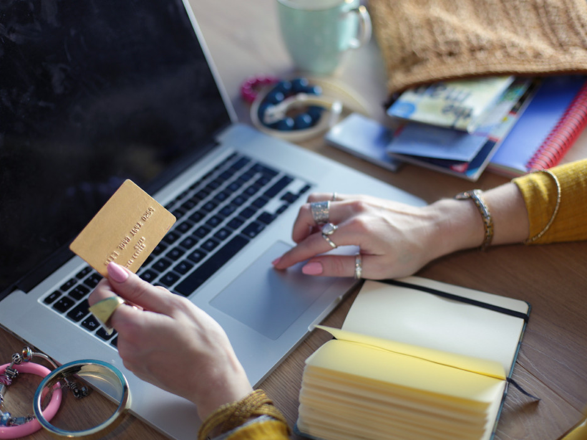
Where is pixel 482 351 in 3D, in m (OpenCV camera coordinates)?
(0.24, 0.17, 0.66)

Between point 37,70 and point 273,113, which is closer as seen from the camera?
point 37,70

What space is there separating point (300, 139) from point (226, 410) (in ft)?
2.04

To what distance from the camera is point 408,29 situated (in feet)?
3.69

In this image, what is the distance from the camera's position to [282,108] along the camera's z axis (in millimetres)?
1079

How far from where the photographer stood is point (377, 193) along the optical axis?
911 mm

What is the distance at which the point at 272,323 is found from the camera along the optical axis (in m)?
0.72

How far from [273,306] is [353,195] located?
23cm

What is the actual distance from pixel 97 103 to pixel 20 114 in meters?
0.12

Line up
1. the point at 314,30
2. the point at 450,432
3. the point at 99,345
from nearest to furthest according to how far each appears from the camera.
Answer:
the point at 450,432, the point at 99,345, the point at 314,30

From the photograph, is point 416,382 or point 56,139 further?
point 56,139

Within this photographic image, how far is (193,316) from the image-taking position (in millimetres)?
609

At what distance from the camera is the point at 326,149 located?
3.37 feet

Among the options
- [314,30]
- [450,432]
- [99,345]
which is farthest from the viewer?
[314,30]

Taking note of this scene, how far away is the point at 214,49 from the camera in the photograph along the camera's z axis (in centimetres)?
128

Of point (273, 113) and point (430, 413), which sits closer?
point (430, 413)

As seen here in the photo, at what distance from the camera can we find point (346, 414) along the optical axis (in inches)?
22.9

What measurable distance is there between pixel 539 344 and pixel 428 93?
54cm

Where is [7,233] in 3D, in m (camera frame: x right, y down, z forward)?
(-0.41, 0.02, 0.73)

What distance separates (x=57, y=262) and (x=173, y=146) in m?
0.29

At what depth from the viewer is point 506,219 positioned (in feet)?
2.64

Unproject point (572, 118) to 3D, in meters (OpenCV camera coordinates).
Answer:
(0.52, -0.19, 0.96)

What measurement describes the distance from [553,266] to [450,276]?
0.51ft
